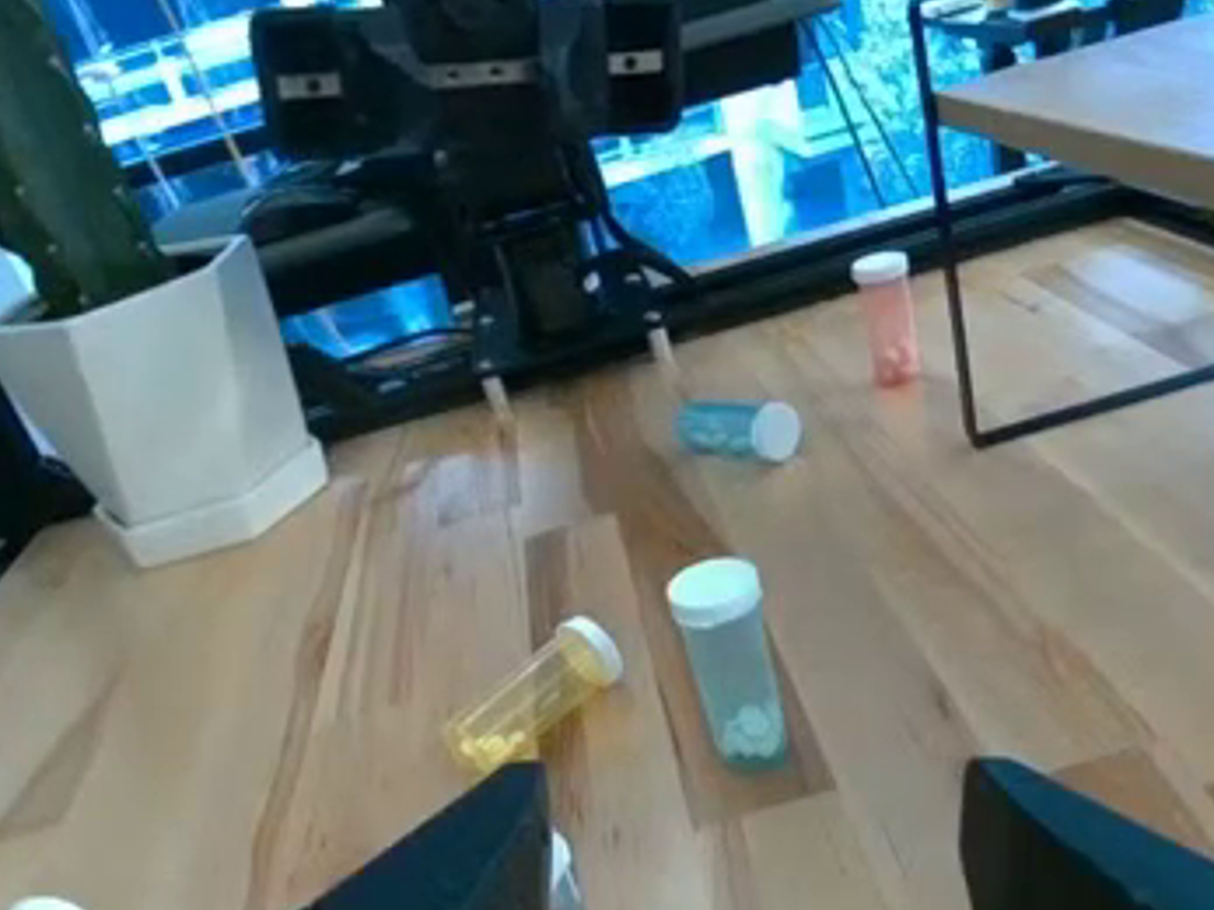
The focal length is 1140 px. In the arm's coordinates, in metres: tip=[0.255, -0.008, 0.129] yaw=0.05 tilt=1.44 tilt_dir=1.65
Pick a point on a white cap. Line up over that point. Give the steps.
White cap: pixel (718, 589)
Spot straight below the gripper: below the picture
Error right in the picture: about -0.015 m
Error up in the picture: about 0.197 m
Picture right, in the arm's axes = (cos(yaw), sin(yaw)) = (cos(0.05), sin(0.05)) = (0.999, 0.050)
Picture up, in the arm's axes = (-sin(yaw), cos(yaw)) = (-0.050, 0.999)
Move = error right * picture right + error up * picture up = -0.015 * (0.999, 0.050) + 0.197 * (-0.050, 0.999) = (-0.025, 0.196) m
New position = tip + move = (0.255, -0.008) + (-0.025, 0.196) = (0.230, 0.188) m
Distance to move = sqrt((-0.025)^2 + 0.196^2) = 0.198 m
Lined up already (within 0.02 m)? 0.198 >= 0.02, so no
